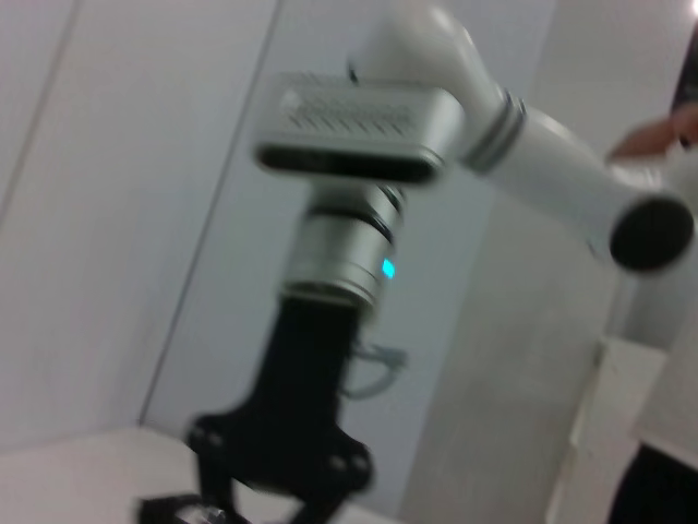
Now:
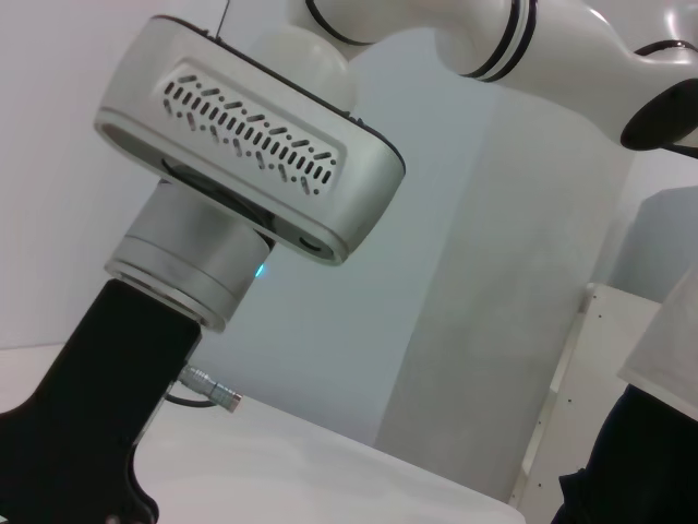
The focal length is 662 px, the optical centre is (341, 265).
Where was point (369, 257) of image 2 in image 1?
[385, 331]
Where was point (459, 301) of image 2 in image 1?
[474, 359]
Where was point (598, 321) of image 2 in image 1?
[613, 374]
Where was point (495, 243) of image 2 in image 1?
[507, 300]
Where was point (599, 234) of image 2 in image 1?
[608, 287]
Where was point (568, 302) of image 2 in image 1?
[583, 356]
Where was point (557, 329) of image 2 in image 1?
[573, 382]
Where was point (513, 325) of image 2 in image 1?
[529, 381]
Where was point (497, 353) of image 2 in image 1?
[515, 408]
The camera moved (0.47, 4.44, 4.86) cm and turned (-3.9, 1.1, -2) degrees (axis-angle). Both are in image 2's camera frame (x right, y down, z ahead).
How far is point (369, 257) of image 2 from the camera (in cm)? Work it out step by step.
Match in image 1: (385, 331)
Lens distortion: small
Corrected for the turn = (385, 331) rotated by (3.9, -1.1, 2) degrees = (371, 287)
Disparity in y = 287 - 257 = 30 px
Pixels from centre = 287 - 265 = 22 px
Depth = (focal length × move down - pixels from centre × move ahead) / disparity = (662 × 4.44 - 22 × 4.86) / 30 = (2939.28 - 106.92) / 30 = 2832.36 / 30 = 94.4 cm
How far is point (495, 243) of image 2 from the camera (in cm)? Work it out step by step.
Match in image 1: (507, 300)
Lens distortion: small
Corrected for the turn = (507, 300) rotated by (3.9, -1.1, 2) degrees = (493, 260)
Disparity in y = 260 - 243 = 17 px
Pixels from centre = 260 - 265 = -5 px
Depth = (focal length × move down - pixels from centre × move ahead) / disparity = (662 × 4.44 - (-5) × 4.86) / 17 = (2939.28 - (-24.3)) / 17 = 2963.58 / 17 = 174.3 cm
